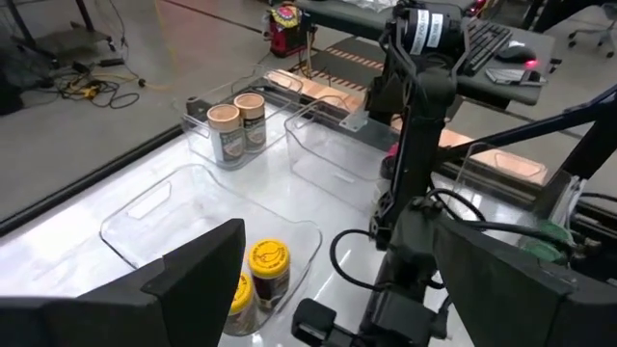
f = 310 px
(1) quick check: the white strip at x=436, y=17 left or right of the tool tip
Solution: Right
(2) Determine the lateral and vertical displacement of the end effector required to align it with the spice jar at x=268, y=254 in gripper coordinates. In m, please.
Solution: Left by 0.06 m / down by 0.16 m
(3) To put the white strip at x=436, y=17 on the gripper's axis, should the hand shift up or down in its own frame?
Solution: Up
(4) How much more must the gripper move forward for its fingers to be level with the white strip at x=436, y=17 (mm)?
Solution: 302 mm
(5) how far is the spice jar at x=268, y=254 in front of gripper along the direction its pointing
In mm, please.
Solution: 218 mm
